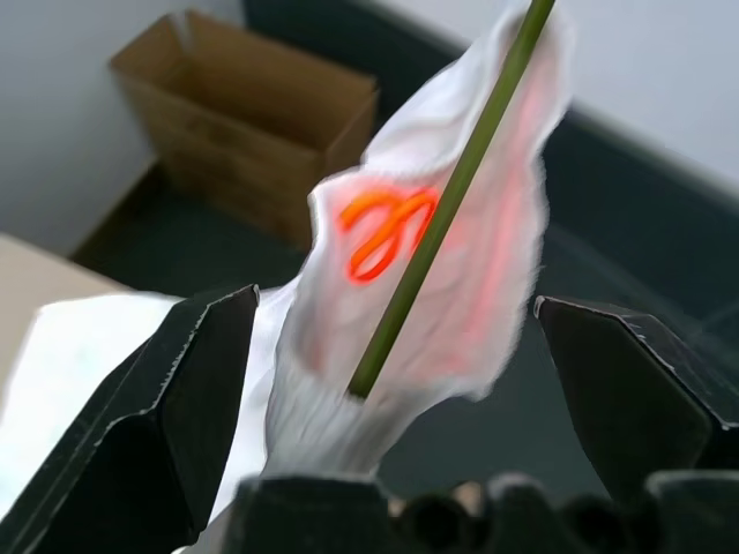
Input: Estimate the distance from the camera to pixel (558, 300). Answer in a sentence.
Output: Relative to the camera, pixel (558, 300) sits at a depth of 9.7cm.
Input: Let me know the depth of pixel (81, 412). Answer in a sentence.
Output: By my estimate, pixel (81, 412) is 6.0cm from the camera.
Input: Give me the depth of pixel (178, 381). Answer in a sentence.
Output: From the viewpoint of this photo, pixel (178, 381) is 6.3cm away.
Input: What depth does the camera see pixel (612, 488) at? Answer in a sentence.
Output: Pixel (612, 488) is at a depth of 7.5cm.
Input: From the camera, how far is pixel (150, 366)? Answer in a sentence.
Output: From where the picture was taken, pixel (150, 366) is about 6.4cm away.
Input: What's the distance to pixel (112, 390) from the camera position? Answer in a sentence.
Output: Pixel (112, 390) has a depth from the camera of 6.2cm.
